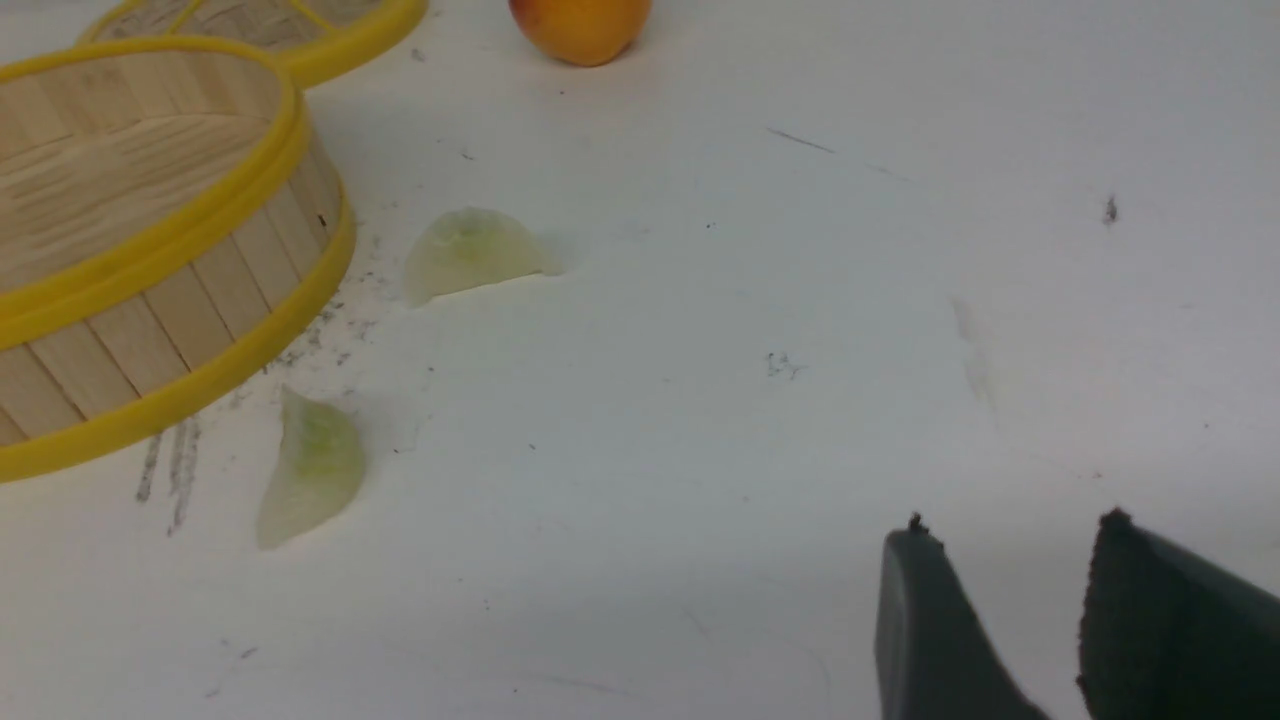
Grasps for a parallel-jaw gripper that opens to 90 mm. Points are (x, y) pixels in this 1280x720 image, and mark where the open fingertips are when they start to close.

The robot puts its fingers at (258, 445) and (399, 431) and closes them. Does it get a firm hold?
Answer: Yes

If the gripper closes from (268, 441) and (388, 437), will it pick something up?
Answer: Yes

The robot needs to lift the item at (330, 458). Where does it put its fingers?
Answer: [[244, 465], [404, 452]]

